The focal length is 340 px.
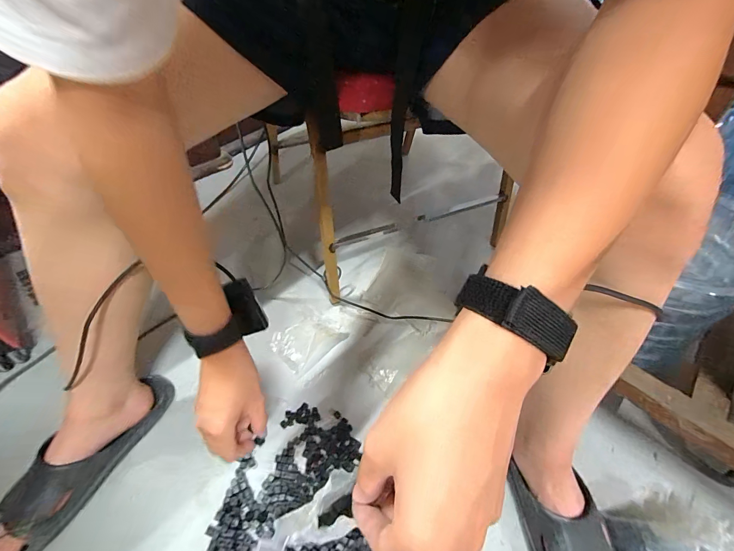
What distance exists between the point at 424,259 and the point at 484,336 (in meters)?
0.652

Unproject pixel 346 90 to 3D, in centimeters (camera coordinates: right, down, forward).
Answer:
(-2.7, -24.2, 44.3)

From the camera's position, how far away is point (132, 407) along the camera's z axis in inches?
21.19

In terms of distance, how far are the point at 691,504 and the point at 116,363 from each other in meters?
0.850

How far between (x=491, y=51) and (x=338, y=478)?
1.286 feet

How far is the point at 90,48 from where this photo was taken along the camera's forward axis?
0.201 metres

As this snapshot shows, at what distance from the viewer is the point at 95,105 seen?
237mm

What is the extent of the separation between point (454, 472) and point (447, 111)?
0.374 meters

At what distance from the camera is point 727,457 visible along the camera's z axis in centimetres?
43.7

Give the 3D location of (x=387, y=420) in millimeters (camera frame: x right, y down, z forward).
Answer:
(11, 79, 185)

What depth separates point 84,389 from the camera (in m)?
0.463

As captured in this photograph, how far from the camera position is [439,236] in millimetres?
862

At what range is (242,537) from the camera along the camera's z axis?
0.465 m

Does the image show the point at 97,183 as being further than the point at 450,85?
No

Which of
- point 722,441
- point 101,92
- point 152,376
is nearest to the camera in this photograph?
point 101,92

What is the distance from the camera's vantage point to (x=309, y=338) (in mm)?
643

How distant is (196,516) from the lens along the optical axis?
48.8cm

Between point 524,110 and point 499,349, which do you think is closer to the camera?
point 499,349

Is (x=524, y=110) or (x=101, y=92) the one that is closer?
(x=101, y=92)

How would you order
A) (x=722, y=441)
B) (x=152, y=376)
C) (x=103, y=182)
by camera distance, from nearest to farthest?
(x=103, y=182)
(x=722, y=441)
(x=152, y=376)

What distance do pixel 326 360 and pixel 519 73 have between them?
0.531 m

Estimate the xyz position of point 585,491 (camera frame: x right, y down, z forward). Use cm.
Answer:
(30.6, 30.3, 47.5)

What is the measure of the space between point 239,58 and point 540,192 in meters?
0.356
